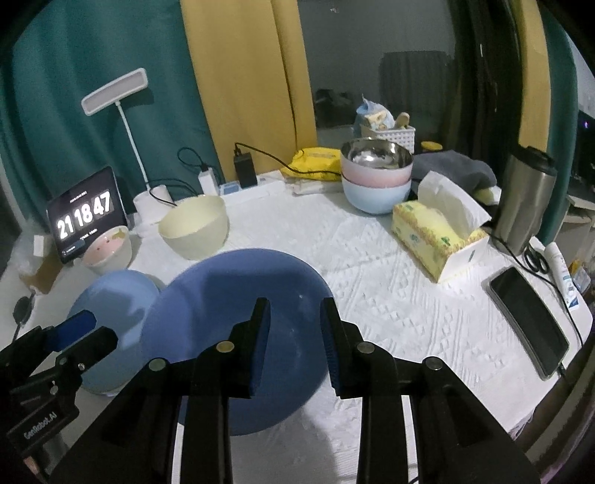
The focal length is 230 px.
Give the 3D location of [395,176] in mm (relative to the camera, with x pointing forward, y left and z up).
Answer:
(291, -142, 94)

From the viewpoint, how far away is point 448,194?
0.23 metres

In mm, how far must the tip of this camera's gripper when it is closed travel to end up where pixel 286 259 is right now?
81

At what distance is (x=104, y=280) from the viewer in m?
0.27

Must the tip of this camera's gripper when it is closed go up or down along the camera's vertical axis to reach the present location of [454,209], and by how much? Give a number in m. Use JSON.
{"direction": "up", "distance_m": 0.077}

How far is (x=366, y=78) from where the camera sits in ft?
2.13

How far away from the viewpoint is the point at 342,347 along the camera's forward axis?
79 millimetres

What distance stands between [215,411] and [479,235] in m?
0.31

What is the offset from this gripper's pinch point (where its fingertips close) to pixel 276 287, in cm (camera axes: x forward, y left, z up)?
(9.1, 1.9, -0.6)

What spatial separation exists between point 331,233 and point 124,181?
1.769 ft

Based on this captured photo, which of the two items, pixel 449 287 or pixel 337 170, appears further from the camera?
pixel 337 170

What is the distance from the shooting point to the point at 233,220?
16.66 inches

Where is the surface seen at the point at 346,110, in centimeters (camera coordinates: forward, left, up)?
(68.0, -17.6, 45.4)

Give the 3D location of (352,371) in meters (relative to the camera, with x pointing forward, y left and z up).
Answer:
(0.069, -0.020, -0.044)

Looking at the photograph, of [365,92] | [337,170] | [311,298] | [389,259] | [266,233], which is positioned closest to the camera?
[311,298]

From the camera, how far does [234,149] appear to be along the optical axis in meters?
0.46

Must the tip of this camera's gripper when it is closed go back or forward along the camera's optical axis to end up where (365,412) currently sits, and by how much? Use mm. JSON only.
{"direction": "back", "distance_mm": 81}

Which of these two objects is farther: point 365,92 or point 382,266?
point 365,92

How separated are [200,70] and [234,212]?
306mm

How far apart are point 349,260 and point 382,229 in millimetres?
84

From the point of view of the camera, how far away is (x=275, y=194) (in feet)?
1.56

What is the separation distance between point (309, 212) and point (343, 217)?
0.206 ft

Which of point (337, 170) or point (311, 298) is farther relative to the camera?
point (337, 170)

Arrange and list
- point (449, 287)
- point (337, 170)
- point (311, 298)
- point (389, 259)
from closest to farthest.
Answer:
point (311, 298) < point (449, 287) < point (389, 259) < point (337, 170)

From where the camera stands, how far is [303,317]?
20.6 cm

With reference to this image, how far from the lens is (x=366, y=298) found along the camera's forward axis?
25.2 cm

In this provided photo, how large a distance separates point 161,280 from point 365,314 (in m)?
0.31
